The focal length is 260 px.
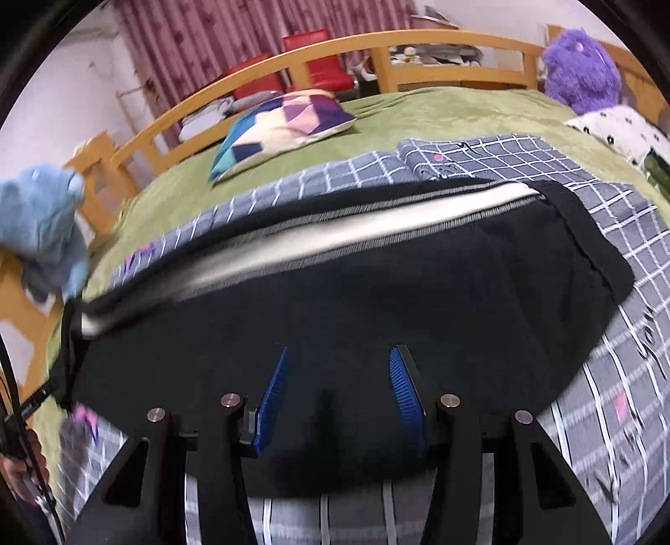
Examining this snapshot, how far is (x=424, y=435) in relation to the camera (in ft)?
0.211

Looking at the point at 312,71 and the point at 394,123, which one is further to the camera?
the point at 312,71

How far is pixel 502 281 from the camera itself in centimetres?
16.0

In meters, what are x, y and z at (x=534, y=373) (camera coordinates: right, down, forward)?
(0.116, 0.052, 0.115)

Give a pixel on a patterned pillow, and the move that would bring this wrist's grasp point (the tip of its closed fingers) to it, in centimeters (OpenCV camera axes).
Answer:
(281,126), offset (-13.4, -39.9, 36.9)

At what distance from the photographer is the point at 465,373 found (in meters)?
0.132

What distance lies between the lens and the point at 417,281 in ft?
0.619

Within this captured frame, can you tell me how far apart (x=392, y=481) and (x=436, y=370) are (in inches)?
2.84

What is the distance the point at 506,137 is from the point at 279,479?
22.66 inches

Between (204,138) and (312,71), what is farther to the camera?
(312,71)

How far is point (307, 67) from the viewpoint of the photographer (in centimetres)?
60.7

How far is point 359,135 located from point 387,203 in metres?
0.350

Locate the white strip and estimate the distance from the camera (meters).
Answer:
[335, 239], 0.239 meters

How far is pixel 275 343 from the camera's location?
19.6 centimetres

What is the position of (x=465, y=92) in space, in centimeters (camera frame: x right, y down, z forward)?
(41.7, -63.5, 59.8)

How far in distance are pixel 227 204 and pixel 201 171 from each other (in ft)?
1.217

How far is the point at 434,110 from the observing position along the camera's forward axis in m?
0.519

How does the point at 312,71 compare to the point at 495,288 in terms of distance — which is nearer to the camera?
the point at 495,288

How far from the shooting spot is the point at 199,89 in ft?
4.686

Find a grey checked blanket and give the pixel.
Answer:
[607,377]
